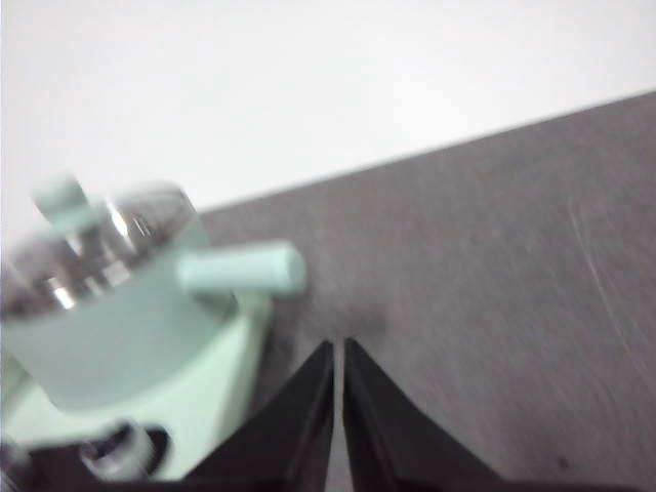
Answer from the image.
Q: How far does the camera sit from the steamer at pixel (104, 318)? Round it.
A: Approximately 29cm.
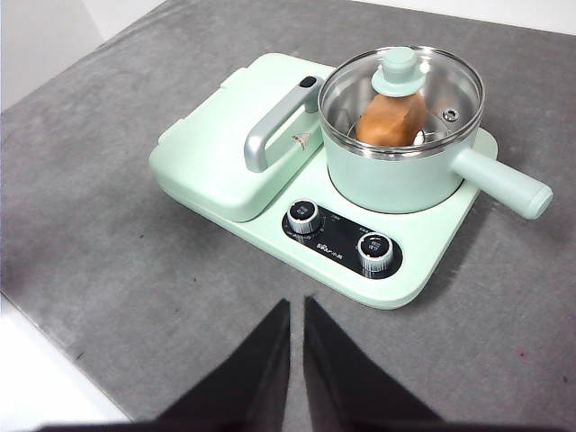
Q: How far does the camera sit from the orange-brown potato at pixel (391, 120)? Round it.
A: Approximately 39cm.
